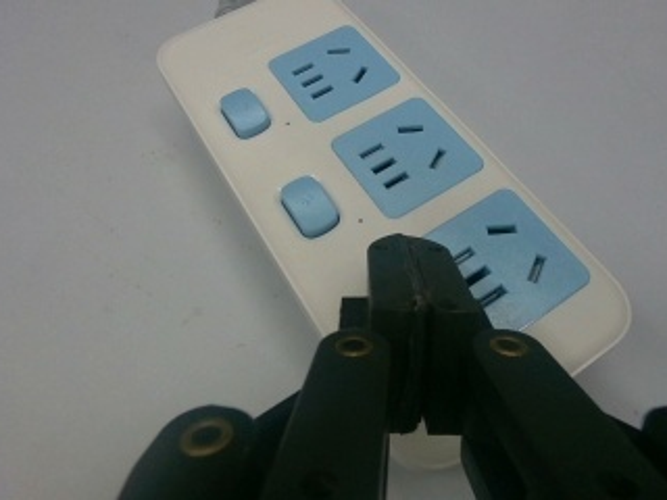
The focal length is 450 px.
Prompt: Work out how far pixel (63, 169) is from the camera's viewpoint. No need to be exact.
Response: The camera is 18 cm from pixel (63, 169).

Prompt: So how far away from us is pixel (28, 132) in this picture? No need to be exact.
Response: 19 cm.

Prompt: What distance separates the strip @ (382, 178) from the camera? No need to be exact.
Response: It's roughly 13 cm from the lens.

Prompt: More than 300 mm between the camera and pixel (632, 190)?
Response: no

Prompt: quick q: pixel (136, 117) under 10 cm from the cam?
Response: no

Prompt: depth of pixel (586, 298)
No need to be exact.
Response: Somewhere near 11 cm.

